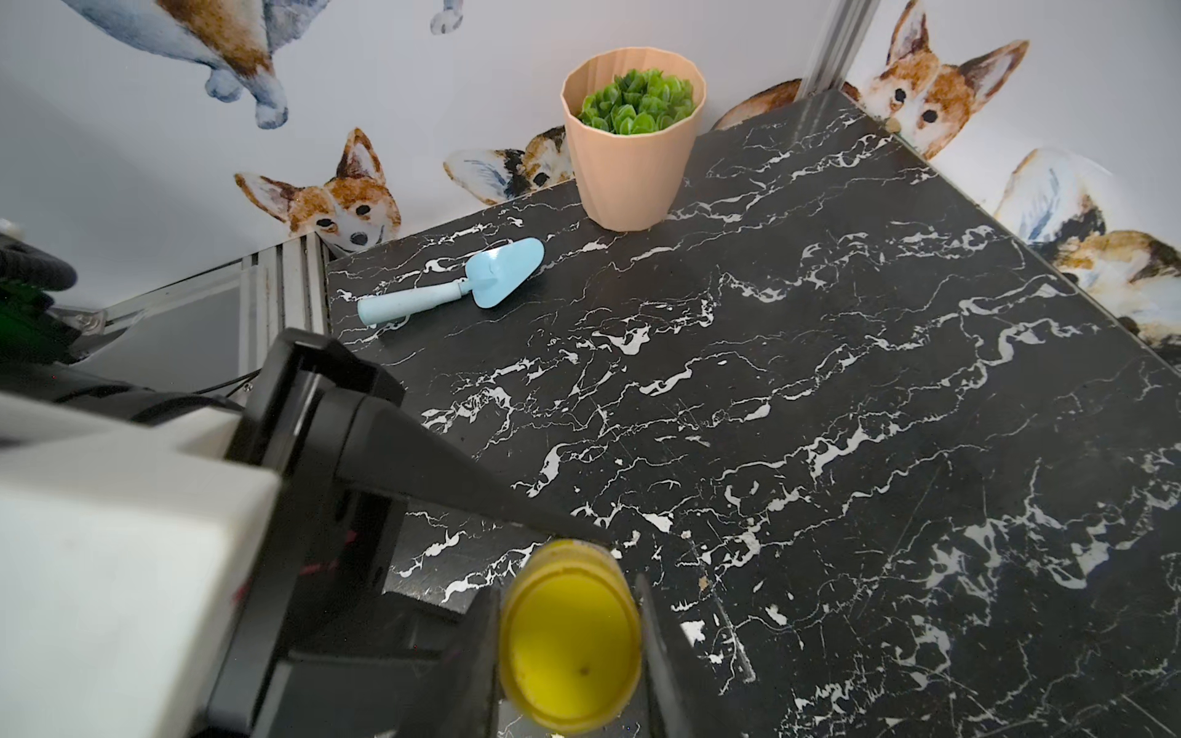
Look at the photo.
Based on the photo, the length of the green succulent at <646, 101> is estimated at 103 millimetres.
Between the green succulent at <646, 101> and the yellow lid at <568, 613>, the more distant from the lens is the green succulent.
